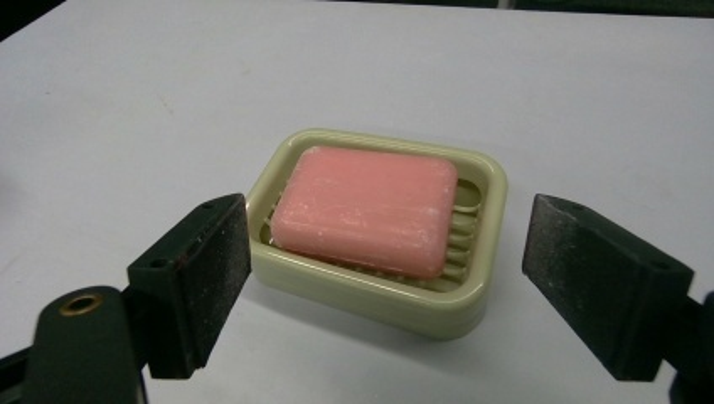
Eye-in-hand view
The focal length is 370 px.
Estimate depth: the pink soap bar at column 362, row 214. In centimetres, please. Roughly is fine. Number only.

15

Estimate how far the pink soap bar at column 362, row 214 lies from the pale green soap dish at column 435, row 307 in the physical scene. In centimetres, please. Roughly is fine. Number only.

5

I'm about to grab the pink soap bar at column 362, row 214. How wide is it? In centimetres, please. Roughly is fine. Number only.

5

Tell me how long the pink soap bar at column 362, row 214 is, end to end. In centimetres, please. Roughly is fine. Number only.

7

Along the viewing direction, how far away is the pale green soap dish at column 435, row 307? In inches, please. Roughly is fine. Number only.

6

